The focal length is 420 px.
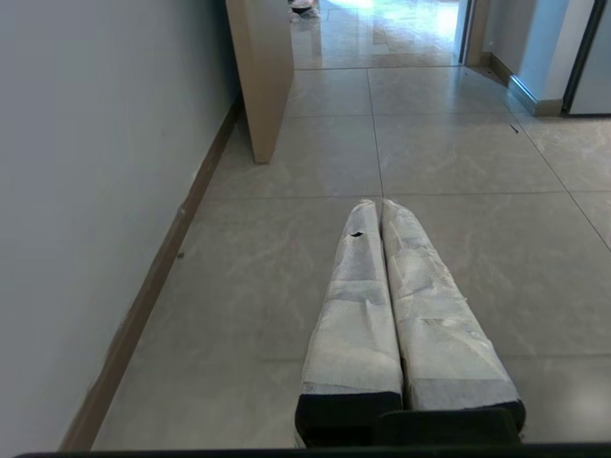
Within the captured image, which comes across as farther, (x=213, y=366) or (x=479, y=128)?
(x=479, y=128)

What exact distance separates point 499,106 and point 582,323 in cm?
120.7

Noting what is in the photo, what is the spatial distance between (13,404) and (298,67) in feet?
6.935

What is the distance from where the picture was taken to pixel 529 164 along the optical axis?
4.644 feet

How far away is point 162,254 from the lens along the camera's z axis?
3.630 ft

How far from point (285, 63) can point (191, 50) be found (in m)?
0.706

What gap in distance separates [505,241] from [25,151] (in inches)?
42.97

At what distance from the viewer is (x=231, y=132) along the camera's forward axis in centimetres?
174.7

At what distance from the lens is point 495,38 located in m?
2.084

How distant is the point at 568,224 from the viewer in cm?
115.2

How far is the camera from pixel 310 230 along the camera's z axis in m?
1.224

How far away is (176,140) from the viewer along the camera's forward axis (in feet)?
4.034

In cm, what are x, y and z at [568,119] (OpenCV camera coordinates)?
(109.9, -45.8, 165.1)

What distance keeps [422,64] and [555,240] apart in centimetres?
151.3

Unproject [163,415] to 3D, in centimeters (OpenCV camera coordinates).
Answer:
(-27.2, 36.0, 82.1)

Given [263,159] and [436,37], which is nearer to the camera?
[263,159]

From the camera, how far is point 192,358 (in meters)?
0.916

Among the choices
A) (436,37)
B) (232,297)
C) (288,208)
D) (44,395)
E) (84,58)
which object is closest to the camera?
(44,395)

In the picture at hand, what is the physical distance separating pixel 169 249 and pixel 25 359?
0.511 meters

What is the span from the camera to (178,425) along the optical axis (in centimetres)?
80.2

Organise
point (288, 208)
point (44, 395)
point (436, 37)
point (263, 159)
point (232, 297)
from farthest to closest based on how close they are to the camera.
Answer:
1. point (436, 37)
2. point (263, 159)
3. point (288, 208)
4. point (232, 297)
5. point (44, 395)

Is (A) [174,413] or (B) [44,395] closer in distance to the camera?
(B) [44,395]

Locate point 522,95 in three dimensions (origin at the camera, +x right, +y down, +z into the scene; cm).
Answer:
(98.0, -60.5, 179.9)
